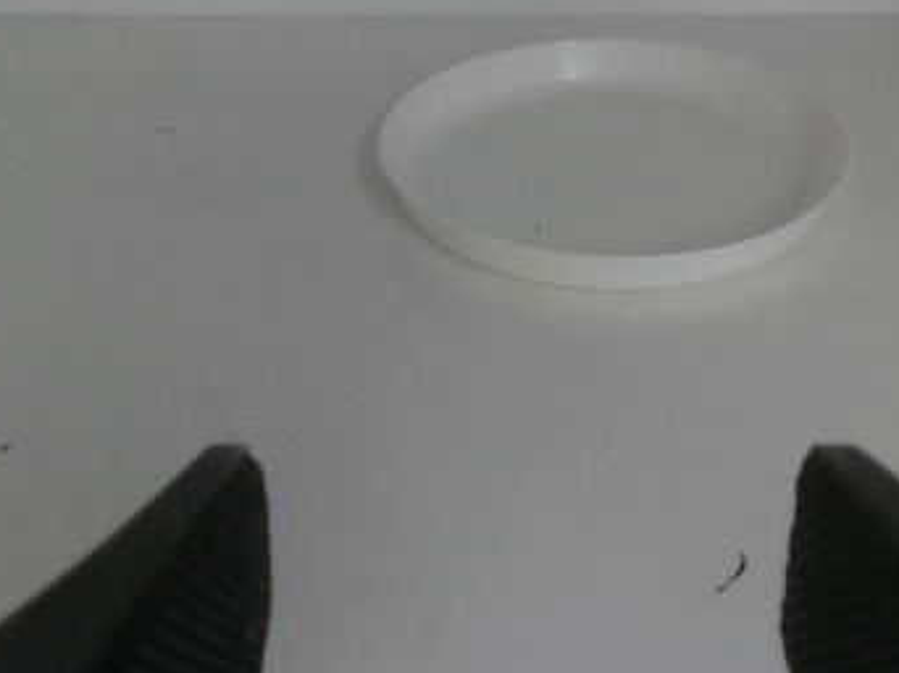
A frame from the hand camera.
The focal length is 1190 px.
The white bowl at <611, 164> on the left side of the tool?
No
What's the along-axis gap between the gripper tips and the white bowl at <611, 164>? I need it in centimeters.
36.0 centimeters
